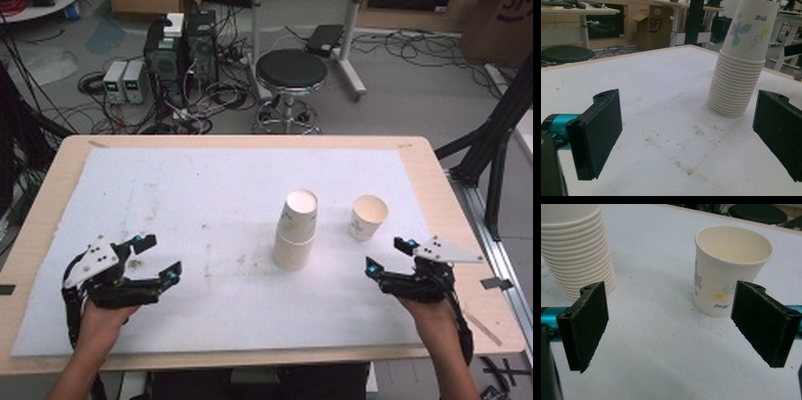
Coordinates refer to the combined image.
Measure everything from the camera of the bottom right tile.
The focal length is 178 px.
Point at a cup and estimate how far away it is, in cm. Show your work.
Position in the image: (729, 268)
Edge pixels: (695, 270), (758, 273)
Span in the image = √((758 - 695)² + (273 - 270)²) = 63 px
Real span ≈ 5.7 cm
Distance = focal length × real span / span in the image = 178 × 5.7 / 63 = 16.1 cm
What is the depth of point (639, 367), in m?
0.164
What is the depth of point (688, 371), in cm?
16.2
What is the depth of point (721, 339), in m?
0.184
